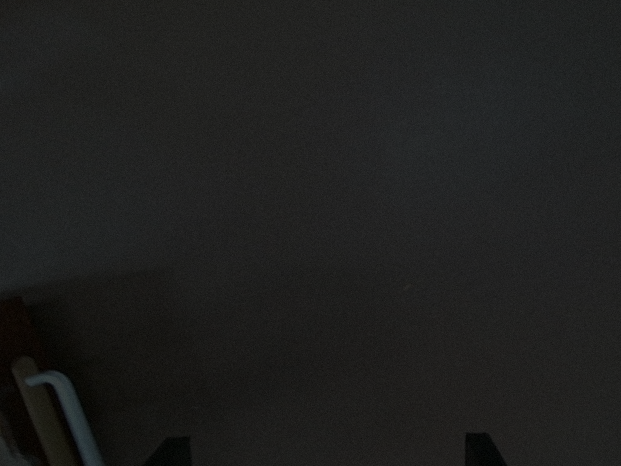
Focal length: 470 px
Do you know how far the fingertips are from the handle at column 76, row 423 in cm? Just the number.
40.1

